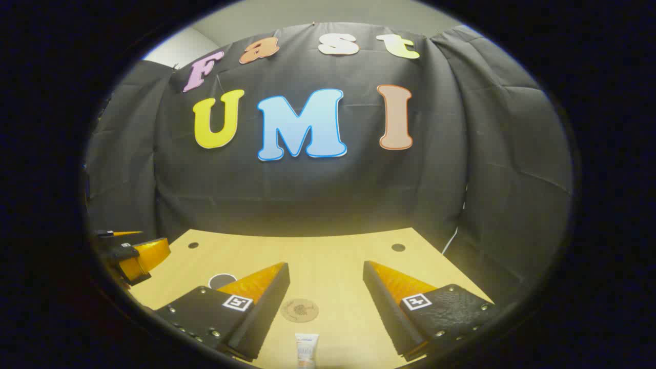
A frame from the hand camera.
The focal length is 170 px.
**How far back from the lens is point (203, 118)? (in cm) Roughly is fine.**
55 cm

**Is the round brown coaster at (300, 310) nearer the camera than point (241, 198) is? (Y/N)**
Y

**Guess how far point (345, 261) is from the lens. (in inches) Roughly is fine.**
17 in

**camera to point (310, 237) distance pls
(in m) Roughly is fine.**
0.56 m

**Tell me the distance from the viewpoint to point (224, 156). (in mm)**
595 mm

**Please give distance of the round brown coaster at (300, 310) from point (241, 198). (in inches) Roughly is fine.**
22 in

